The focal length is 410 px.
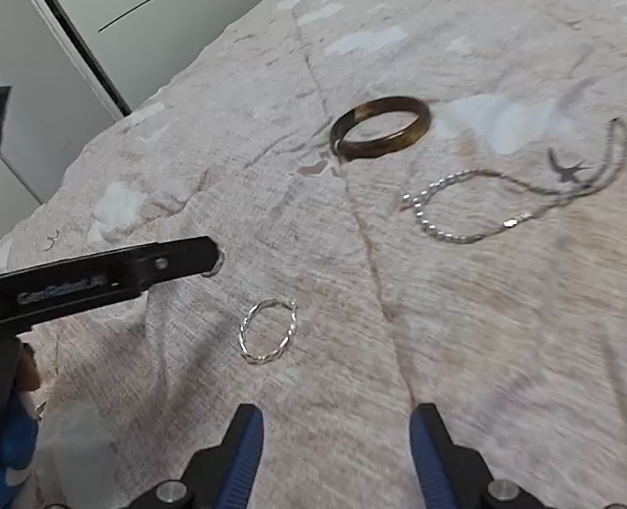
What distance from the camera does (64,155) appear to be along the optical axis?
118.7cm

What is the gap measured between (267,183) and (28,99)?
1.214 metres

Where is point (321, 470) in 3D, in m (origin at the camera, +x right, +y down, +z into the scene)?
(0.003, 0.089, 0.153)

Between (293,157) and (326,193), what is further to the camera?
(293,157)

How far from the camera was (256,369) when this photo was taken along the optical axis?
7.97 inches

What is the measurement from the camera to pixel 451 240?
19.2 centimetres

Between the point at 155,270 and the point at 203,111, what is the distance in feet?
1.093

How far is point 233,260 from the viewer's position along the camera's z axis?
0.259 meters

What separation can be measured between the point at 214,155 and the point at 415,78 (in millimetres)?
184

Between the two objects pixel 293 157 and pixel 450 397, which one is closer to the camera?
pixel 450 397

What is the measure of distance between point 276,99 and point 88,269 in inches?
11.89

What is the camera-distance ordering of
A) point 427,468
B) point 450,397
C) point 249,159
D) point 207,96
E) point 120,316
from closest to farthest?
1. point 427,468
2. point 450,397
3. point 120,316
4. point 249,159
5. point 207,96

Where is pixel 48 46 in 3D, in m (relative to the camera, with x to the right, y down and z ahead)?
(-0.703, -0.580, 0.817)

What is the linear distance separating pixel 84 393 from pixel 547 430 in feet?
0.920

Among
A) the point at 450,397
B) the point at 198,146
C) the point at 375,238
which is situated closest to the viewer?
the point at 450,397

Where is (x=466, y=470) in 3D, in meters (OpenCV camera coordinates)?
(0.034, 0.047, 0.077)

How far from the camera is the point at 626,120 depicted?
19.6 centimetres

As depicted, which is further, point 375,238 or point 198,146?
point 198,146

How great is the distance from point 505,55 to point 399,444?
1.063 ft

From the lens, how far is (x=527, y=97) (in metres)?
0.244

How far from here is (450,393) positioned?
5.75 inches

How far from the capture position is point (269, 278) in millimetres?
236

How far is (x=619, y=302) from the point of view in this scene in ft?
0.445
